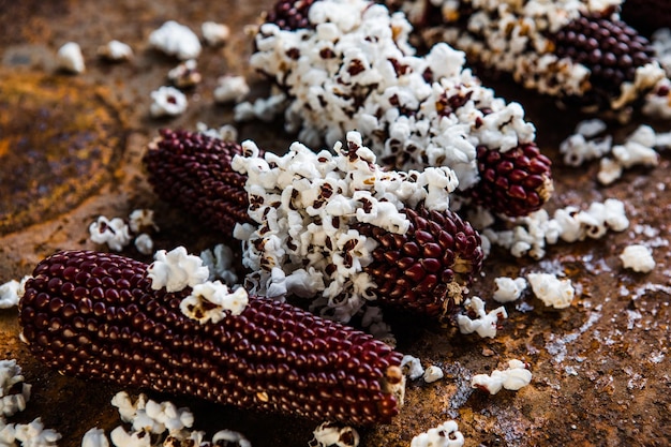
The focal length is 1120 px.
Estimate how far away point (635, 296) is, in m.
0.44
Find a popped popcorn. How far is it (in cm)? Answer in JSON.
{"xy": [504, 378], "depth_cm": 41.1}
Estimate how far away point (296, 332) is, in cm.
38.6
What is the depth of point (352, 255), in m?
0.40
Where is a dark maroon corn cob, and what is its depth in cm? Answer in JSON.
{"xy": [196, 354], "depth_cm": 38.9}
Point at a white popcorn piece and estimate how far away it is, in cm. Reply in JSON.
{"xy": [213, 301], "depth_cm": 38.8}
